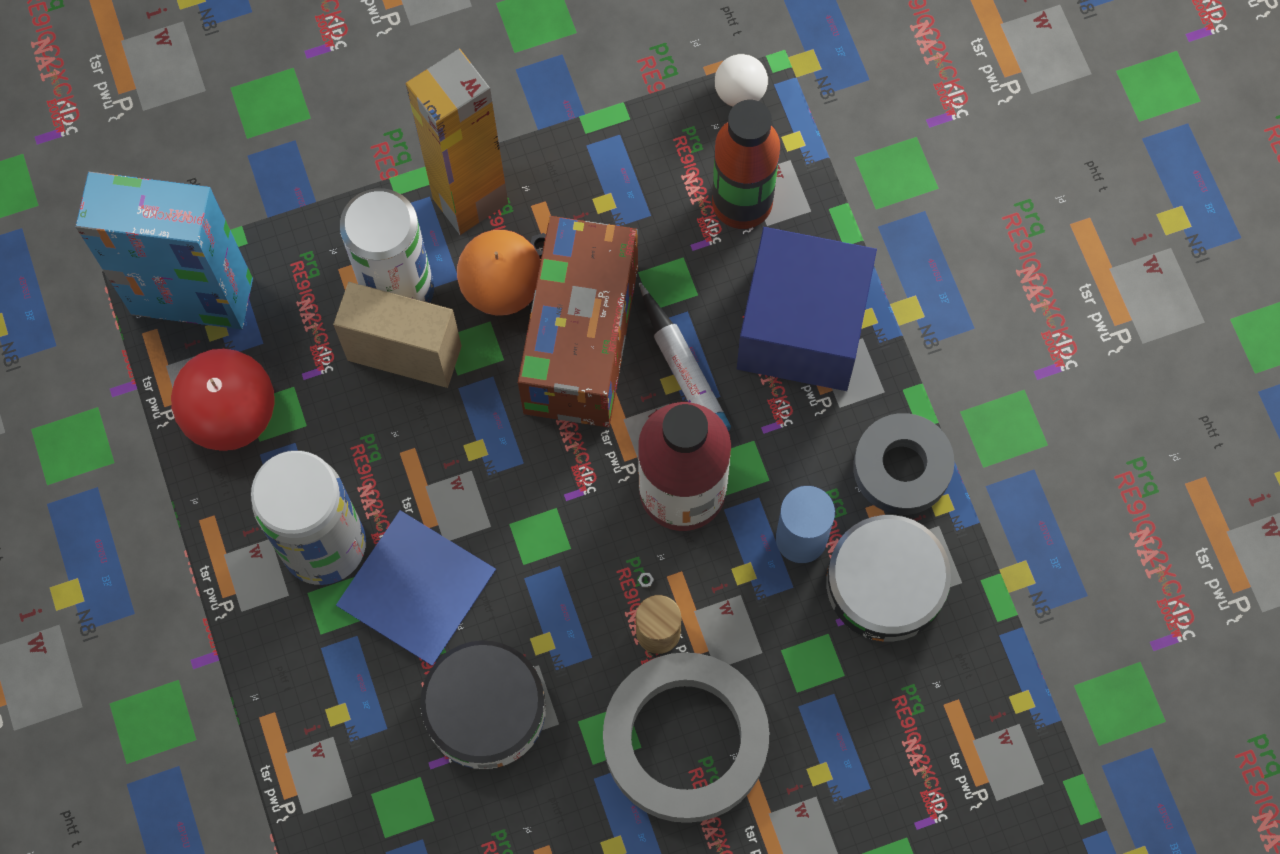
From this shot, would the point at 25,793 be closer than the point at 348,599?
No

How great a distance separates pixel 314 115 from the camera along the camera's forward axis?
8.583 feet

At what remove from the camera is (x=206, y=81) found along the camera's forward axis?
2630mm

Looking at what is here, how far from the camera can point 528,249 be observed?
1.64 metres

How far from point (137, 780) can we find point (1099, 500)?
1.07 meters

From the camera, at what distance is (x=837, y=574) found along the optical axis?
5.172ft

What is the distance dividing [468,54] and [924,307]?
0.61 m

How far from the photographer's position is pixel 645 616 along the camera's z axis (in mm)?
1557

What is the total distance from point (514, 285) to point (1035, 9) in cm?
122.6

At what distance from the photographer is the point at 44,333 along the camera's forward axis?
253.8 centimetres

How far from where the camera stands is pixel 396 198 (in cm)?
155.6

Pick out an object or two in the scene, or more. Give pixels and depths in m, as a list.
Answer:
- bottle [745,166]: 1.590 m
- marker [681,358]: 1.642 m

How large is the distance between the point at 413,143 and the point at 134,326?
0.97 meters

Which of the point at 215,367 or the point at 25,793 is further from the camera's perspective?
the point at 25,793

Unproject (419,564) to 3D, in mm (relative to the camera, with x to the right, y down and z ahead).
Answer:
(-157, 98, 1614)

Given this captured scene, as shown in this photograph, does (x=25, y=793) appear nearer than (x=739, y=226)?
No

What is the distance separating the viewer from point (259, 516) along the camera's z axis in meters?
1.48

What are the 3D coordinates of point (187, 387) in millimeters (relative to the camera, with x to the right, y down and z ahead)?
(-318, -28, 1592)
